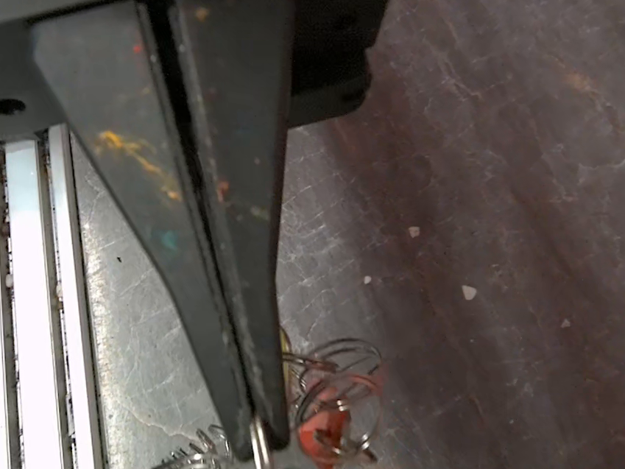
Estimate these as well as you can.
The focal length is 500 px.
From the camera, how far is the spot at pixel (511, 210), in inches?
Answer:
~13 in
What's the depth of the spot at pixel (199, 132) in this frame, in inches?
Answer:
~4 in
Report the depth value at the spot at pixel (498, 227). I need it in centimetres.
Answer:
~33 cm
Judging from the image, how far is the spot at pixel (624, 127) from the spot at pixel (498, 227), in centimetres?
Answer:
~12 cm
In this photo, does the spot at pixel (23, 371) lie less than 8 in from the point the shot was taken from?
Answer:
Nope
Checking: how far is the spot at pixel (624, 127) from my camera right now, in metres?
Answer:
~0.36 m
